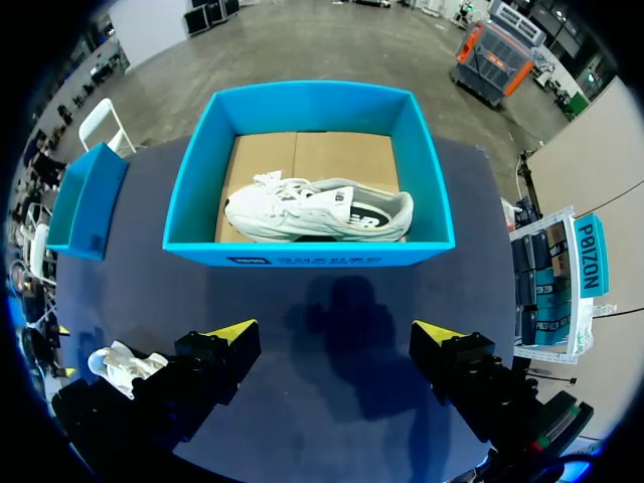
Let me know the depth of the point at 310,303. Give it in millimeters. Estimated at 342 mm.
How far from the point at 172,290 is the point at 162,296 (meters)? It comes to 0.033 m.
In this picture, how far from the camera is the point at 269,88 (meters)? 0.282 m.
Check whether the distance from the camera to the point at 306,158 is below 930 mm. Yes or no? yes
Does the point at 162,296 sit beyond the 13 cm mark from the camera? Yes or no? yes
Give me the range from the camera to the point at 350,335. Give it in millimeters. 335 mm from the camera.
